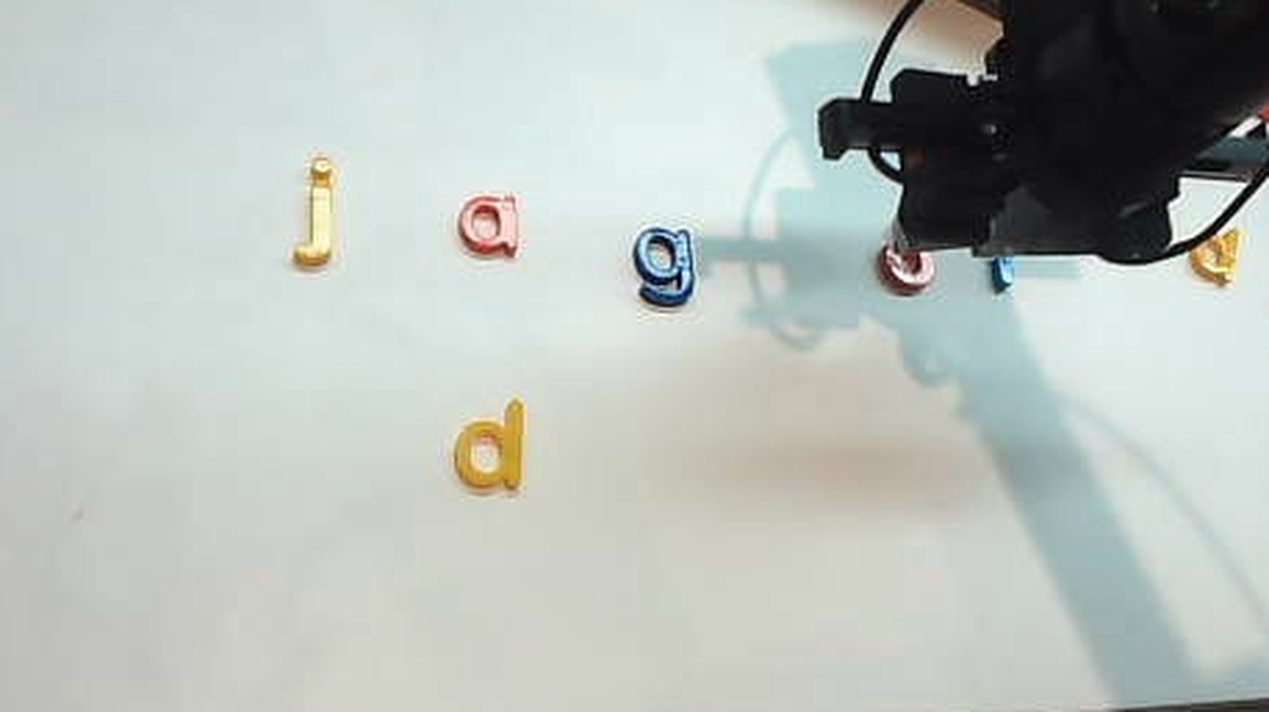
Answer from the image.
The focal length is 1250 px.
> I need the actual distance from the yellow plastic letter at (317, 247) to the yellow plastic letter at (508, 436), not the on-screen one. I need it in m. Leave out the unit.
0.094
